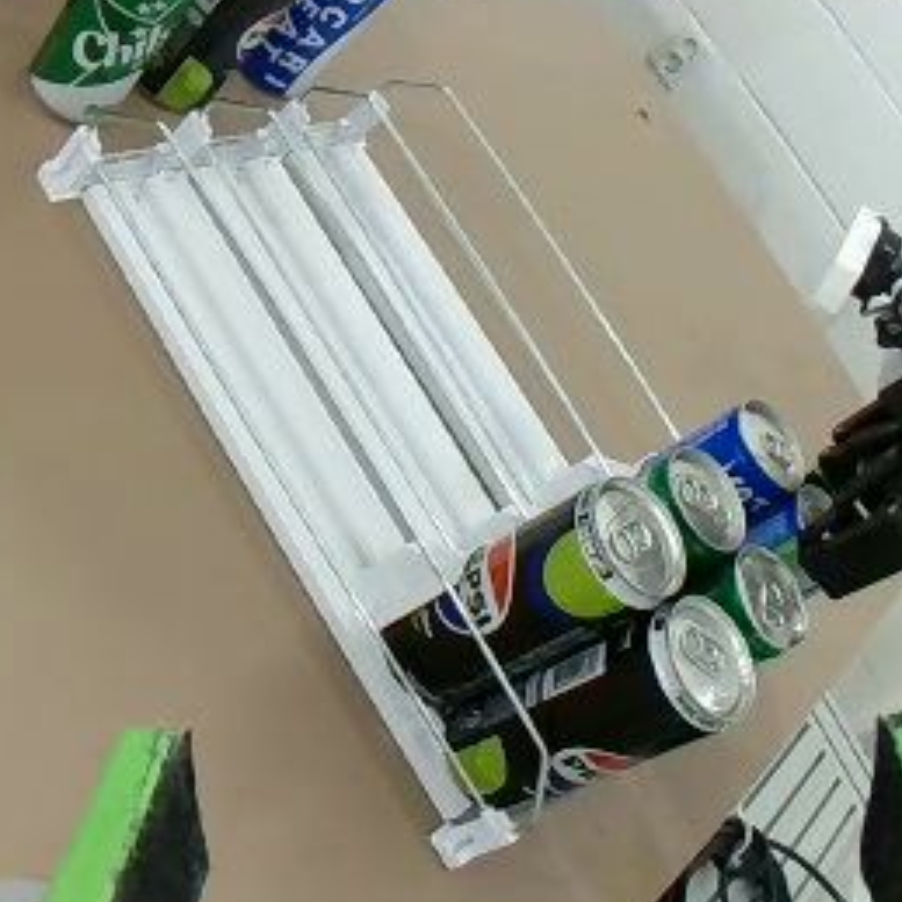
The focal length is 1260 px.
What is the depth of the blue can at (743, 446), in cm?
63.0
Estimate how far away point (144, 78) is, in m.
0.669
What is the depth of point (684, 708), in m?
0.461
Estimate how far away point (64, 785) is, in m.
0.445
